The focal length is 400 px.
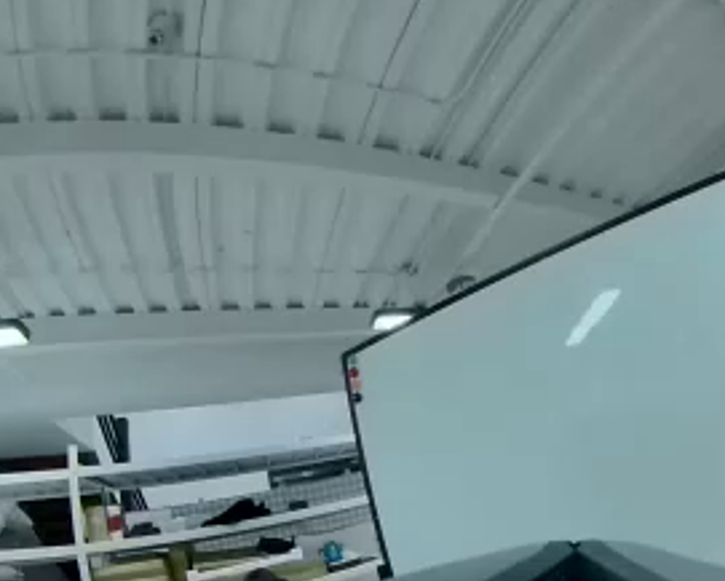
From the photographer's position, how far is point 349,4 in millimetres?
1390

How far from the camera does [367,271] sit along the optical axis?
2.895 metres

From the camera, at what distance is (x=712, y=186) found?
0.594 m

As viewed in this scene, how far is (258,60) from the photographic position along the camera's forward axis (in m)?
1.595

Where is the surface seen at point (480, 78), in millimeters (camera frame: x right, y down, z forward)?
(443, -944, 1671)

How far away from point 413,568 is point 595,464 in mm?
511

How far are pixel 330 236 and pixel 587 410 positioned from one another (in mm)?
2056

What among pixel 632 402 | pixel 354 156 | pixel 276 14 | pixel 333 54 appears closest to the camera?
pixel 632 402

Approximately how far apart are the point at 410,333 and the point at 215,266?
195.3 centimetres

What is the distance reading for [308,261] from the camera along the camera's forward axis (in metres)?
2.737

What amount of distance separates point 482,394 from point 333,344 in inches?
112.12

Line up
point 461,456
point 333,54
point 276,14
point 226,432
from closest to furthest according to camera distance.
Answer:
point 461,456 < point 276,14 < point 333,54 < point 226,432

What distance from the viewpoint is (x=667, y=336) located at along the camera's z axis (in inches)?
23.14

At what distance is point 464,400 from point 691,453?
494 mm

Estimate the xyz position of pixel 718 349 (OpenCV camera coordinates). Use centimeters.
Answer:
(60.7, 9.7, 51.2)

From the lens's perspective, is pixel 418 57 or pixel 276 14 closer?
pixel 276 14

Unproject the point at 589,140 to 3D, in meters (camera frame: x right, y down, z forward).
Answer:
(1.169, -0.880, 1.942)

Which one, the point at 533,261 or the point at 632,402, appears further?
the point at 533,261

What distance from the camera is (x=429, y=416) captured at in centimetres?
91.6

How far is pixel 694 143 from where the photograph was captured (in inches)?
73.98

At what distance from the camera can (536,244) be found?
2682mm

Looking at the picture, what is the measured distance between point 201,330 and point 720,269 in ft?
9.985
